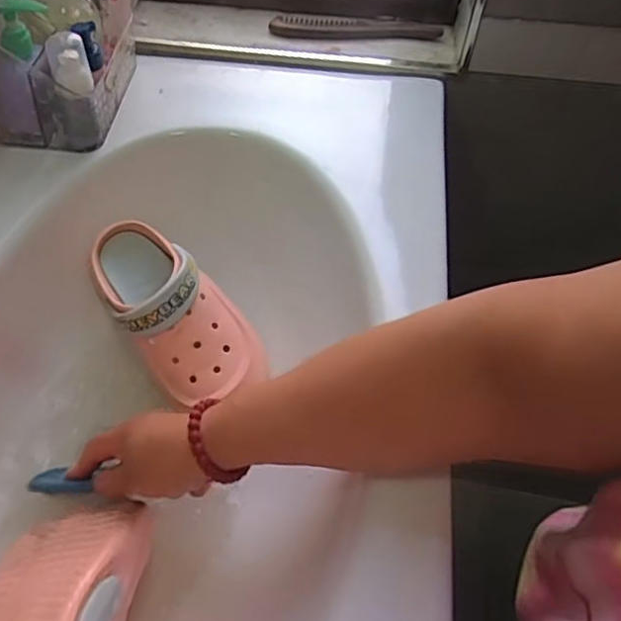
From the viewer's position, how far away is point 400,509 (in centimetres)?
37.4

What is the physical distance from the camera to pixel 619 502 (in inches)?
11.38

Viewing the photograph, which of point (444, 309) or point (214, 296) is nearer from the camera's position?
point (444, 309)

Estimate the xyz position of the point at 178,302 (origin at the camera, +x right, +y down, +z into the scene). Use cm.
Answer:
(-11.3, -1.0, 50.6)

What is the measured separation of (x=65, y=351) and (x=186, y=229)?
0.17 metres

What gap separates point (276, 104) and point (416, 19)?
0.779 feet

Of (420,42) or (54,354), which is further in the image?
(420,42)

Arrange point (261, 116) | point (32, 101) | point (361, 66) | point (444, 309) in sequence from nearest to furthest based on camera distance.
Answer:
1. point (444, 309)
2. point (32, 101)
3. point (261, 116)
4. point (361, 66)

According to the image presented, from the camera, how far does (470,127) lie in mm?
721

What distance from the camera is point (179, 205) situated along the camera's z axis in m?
0.60

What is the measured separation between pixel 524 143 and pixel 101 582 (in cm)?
62.2

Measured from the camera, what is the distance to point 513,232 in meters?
0.79

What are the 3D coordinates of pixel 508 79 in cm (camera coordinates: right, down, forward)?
(20.8, -25.3, 67.5)

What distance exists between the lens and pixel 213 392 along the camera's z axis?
1.718ft

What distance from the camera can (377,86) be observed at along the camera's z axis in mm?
671

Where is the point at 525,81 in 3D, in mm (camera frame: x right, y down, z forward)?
(225, -250, 676)

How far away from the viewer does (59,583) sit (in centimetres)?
36.9

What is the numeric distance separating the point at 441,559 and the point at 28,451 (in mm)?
341

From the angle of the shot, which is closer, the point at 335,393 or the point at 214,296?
the point at 335,393

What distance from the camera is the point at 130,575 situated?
1.322 ft

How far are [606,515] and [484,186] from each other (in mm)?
534

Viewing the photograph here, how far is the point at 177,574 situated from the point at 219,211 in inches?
12.88

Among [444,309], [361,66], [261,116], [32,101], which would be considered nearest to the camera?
[444,309]
